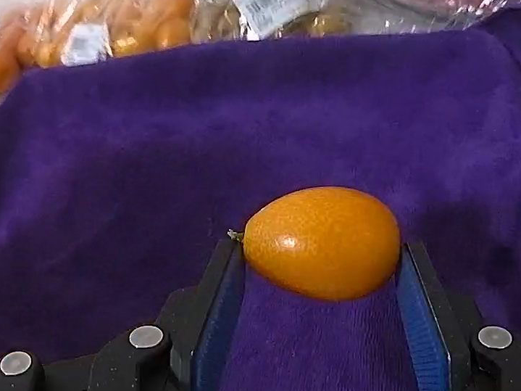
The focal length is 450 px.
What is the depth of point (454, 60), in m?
0.22
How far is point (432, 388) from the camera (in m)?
0.07
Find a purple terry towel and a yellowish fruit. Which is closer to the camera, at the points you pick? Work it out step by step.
Purple terry towel: pixel (108, 176), depth ≈ 23.8 cm
Yellowish fruit: pixel (317, 241), depth ≈ 10.9 cm
Compare the depths: 10.9 < 23.8
Answer: yellowish fruit
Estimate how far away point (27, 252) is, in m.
0.21
